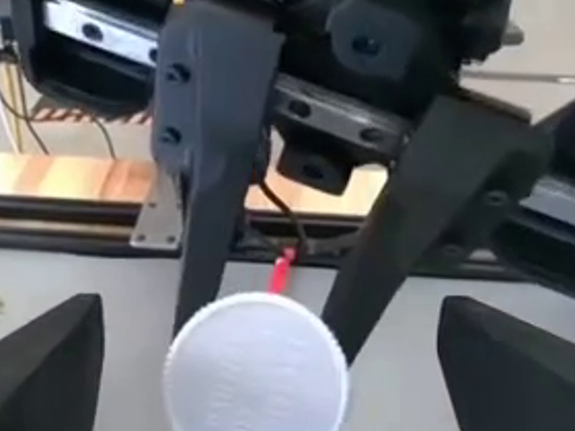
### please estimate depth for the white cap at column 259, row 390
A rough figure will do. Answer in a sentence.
It's 95 mm away.

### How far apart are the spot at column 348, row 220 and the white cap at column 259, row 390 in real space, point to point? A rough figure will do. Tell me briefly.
617 mm

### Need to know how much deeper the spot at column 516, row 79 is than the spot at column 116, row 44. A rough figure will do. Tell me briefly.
2662 mm farther.

